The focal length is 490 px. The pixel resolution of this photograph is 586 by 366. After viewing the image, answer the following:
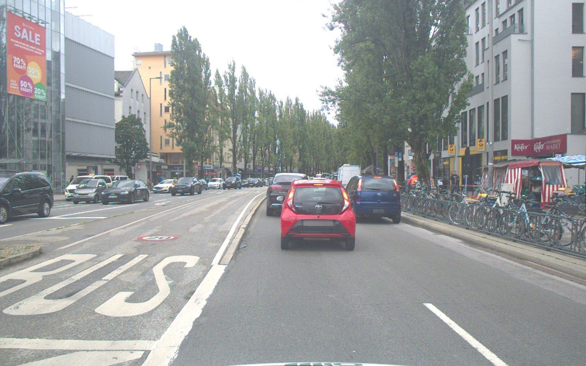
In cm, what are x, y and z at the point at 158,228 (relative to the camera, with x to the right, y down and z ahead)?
(-391, 130, 1386)

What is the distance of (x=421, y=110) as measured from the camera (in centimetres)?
3555

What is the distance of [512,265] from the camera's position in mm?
8804

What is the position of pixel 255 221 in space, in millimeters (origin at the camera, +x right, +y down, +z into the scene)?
(-1404, 1340, 16492)

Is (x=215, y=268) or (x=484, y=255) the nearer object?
(x=215, y=268)

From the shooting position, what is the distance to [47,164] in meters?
47.6

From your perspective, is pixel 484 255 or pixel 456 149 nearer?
pixel 484 255

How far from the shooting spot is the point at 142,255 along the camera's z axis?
9.45m

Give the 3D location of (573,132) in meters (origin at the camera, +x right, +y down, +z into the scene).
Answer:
(22.32, -3.66, 39.97)

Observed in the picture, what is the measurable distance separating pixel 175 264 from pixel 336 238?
11.6ft

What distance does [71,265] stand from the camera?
826 cm

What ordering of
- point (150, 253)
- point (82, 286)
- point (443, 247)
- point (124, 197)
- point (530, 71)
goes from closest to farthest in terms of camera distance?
point (82, 286)
point (150, 253)
point (443, 247)
point (124, 197)
point (530, 71)

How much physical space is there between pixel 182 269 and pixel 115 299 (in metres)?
2.09

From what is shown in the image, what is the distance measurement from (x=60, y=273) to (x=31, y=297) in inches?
61.4

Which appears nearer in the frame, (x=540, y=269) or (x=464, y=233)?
(x=540, y=269)

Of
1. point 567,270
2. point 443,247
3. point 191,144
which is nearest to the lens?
point 567,270

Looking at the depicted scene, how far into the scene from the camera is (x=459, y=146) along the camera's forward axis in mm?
52401

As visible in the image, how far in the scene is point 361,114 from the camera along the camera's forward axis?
44609 mm

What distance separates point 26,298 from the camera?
6193 mm

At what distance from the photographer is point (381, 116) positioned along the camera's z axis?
37036 mm

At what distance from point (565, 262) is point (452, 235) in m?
5.06

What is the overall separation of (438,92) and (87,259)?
28681 mm

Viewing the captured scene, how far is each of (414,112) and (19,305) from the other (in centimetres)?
3143
